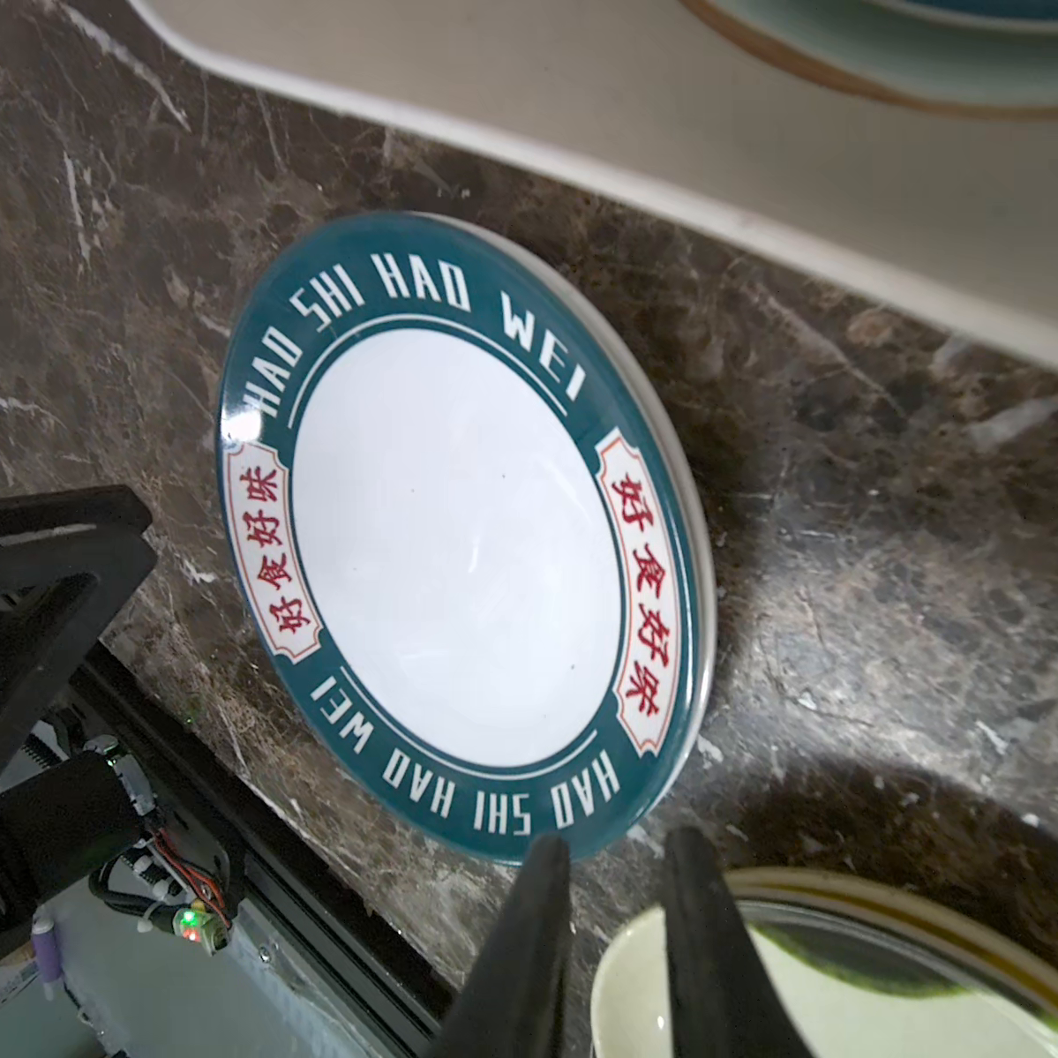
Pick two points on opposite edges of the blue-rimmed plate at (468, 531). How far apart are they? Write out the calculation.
Real size ≈ 17.1 cm
Opposite edges: (344, 220), (592, 851)
Size in the image = √((592 − 344)² + (851 − 220)²) = 678 px
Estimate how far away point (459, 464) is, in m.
0.173
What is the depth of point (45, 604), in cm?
19.1
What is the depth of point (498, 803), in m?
0.191
